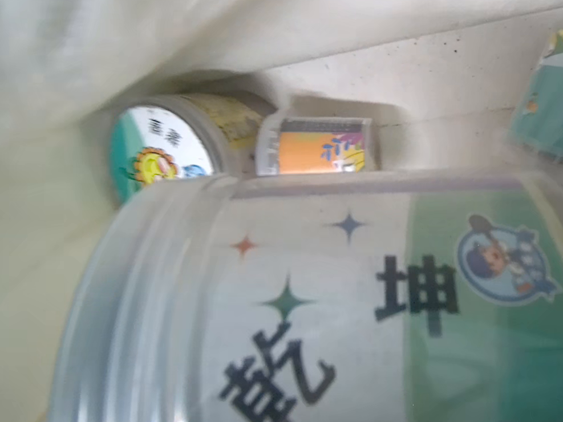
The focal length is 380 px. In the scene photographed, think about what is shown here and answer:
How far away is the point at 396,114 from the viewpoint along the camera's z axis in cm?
25.6

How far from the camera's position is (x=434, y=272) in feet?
0.213

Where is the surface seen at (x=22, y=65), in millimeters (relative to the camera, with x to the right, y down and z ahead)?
(-72, -39, 131)

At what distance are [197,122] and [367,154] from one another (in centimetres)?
9.8

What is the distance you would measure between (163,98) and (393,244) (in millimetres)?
198

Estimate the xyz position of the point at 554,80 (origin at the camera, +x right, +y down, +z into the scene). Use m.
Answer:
(0.135, -0.061, 0.166)

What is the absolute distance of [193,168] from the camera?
9.27 inches

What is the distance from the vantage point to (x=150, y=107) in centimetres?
23.6

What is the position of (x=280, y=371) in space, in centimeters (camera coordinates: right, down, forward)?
(0.1, 2.5, 6.4)

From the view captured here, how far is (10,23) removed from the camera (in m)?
0.114

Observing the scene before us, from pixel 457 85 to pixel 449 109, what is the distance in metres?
0.016

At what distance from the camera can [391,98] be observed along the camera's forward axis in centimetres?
25.8

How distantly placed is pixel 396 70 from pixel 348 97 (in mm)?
38

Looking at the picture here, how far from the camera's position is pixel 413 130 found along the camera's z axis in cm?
24.8

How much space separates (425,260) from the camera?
0.218ft

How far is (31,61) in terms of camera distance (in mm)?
131
